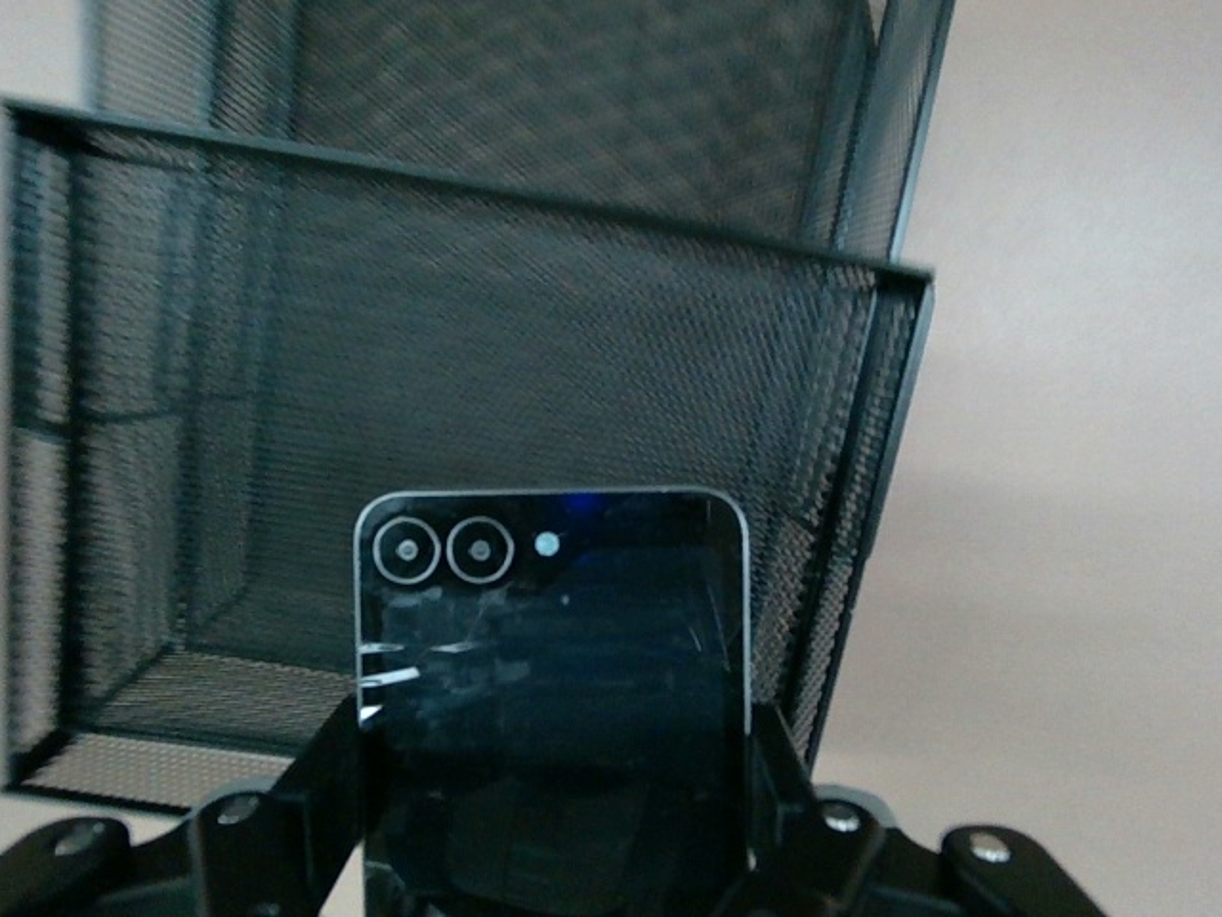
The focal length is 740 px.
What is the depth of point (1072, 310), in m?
0.354
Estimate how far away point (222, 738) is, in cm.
24.7
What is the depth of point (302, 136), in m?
0.326
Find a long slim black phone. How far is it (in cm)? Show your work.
Position in the image: (554, 639)
Edge pixels: (359, 706), (747, 701)
Size in pixels = √((747 − 359)² + (706 − 701)²) = 388 px
Actual size ≈ 7.9 cm
Depth = focal length × actual size / size in pixels = 740 × 7.9 / 388 = 15.1 cm
